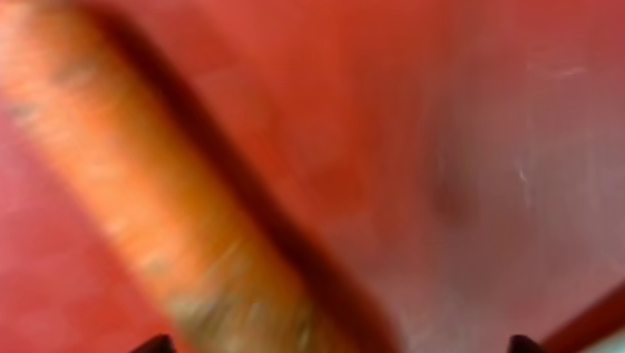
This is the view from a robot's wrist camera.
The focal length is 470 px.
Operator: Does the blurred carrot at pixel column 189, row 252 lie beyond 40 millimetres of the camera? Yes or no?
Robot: Yes
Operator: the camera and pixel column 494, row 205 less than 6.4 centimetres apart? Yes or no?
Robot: No
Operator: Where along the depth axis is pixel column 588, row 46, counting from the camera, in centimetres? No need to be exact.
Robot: 10 centimetres
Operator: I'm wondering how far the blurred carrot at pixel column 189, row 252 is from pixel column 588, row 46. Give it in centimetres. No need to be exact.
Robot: 9 centimetres
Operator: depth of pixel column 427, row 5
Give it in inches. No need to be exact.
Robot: 4 inches
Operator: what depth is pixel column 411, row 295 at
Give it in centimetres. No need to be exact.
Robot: 12 centimetres
